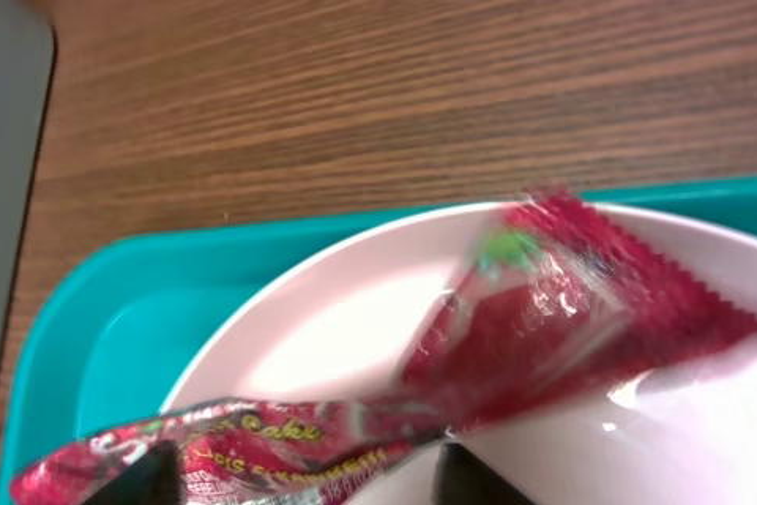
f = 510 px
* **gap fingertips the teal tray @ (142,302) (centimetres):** 9.7
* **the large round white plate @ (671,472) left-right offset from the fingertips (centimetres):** right: 7.3
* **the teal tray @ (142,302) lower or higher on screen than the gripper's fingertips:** higher
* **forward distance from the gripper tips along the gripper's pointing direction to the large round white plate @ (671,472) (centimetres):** 0.6
